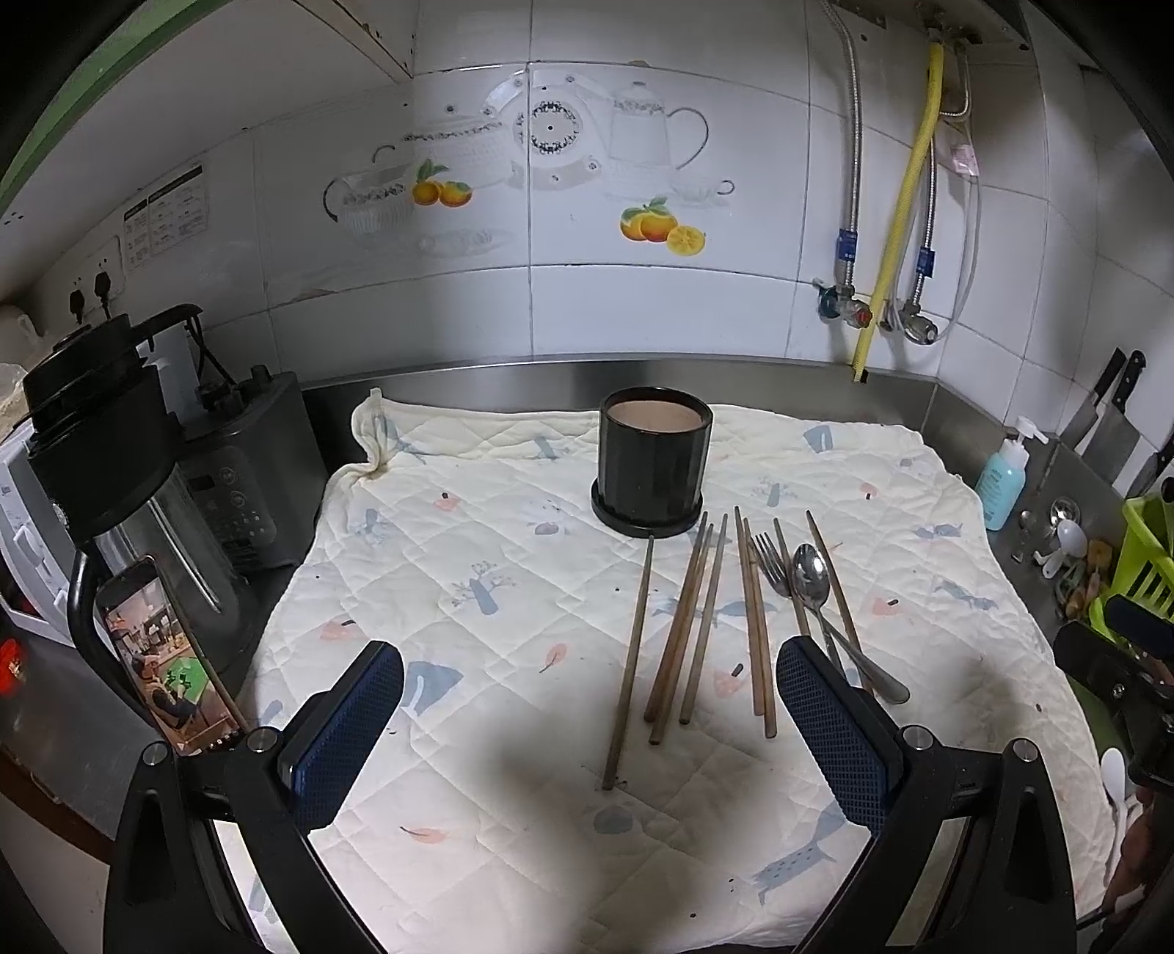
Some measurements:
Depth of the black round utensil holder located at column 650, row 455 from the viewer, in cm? 37.6 cm
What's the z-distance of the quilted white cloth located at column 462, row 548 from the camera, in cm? 40.6 cm
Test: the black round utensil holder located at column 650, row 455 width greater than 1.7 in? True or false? true
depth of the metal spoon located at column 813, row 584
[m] 0.342 m
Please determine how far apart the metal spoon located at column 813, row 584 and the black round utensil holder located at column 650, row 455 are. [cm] 17.7 cm
